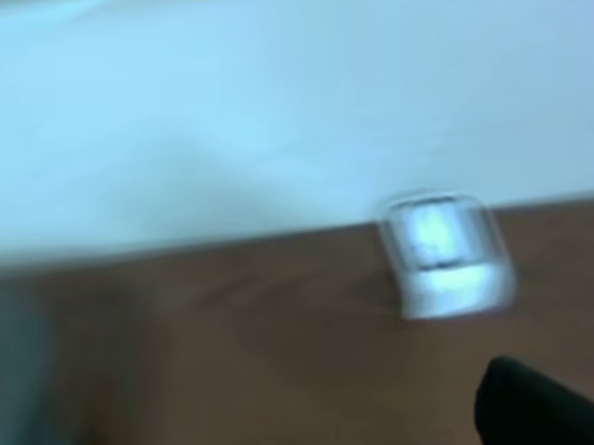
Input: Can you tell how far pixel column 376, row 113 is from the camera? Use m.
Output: 0.599 meters or so.
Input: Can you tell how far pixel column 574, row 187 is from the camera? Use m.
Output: 0.743 meters or so.
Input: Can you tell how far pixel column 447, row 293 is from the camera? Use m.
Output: 0.609 meters or so.
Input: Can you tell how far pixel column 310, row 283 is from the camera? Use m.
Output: 0.688 meters or so.
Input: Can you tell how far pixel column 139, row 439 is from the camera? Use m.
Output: 0.568 meters or so.
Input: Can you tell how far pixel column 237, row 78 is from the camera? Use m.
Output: 0.541 meters or so.
